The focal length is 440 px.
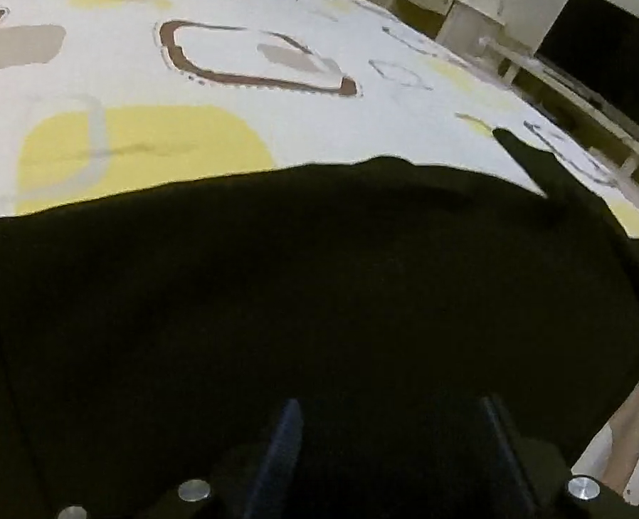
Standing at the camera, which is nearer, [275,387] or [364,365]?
[275,387]

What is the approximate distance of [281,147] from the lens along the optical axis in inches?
13.11

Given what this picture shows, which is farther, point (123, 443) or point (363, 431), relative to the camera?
point (363, 431)

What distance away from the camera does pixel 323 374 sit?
0.548 ft

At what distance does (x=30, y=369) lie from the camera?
0.118 m

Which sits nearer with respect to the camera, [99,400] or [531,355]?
[99,400]

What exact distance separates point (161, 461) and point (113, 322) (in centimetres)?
5.4

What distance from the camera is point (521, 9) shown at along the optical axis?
2.215 m

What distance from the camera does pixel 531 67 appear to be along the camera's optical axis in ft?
6.409

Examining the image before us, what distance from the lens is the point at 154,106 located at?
322 mm

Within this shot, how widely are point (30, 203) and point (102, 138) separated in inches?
3.28

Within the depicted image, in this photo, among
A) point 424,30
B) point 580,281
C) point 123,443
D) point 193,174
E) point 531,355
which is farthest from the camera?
point 424,30

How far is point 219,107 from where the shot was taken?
0.355 meters

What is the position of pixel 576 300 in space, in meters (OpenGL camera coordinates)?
(0.192, -0.029, -0.287)

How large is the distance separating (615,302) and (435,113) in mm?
389

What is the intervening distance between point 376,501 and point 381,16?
5.264 ft

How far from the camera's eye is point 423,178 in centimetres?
31.4

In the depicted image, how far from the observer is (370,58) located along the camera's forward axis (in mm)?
747

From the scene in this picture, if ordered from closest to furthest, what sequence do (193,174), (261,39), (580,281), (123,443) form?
(123,443) → (193,174) → (580,281) → (261,39)

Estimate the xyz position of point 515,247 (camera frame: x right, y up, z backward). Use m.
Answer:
(0.148, 0.011, -0.309)

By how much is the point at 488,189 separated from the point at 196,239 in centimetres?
26.0

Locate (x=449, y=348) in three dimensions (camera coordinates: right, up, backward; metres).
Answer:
(0.063, -0.043, -0.203)

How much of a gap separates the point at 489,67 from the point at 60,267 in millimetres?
2567
